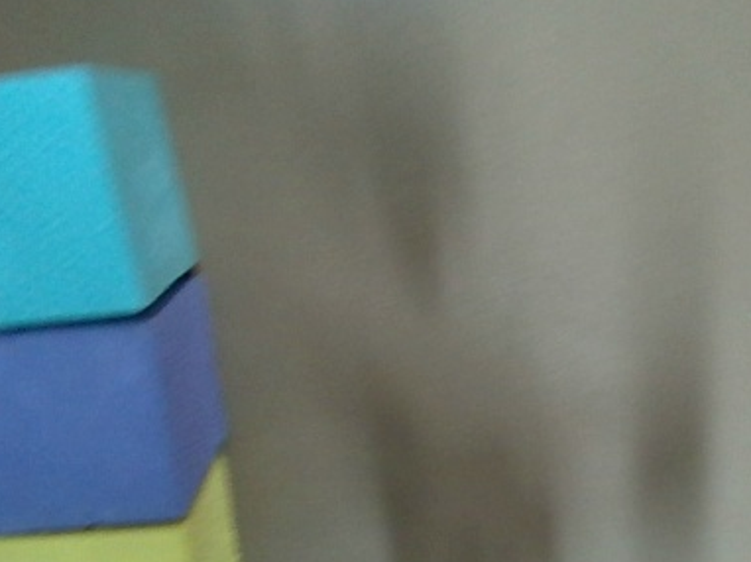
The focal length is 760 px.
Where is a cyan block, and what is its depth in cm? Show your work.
Pixel: (20, 197)
Edge pixels: (0, 77), (31, 325)
Size in the image = √((31 - 0)² + (325 - 77)²) = 250 px
Real size ≈ 5.9 cm
Distance from the camera = focal length · real size / size in the image = 760 · 5.9 / 250 = 17.9 cm
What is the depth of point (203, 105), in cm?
23.5
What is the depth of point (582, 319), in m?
0.27
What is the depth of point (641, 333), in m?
0.28
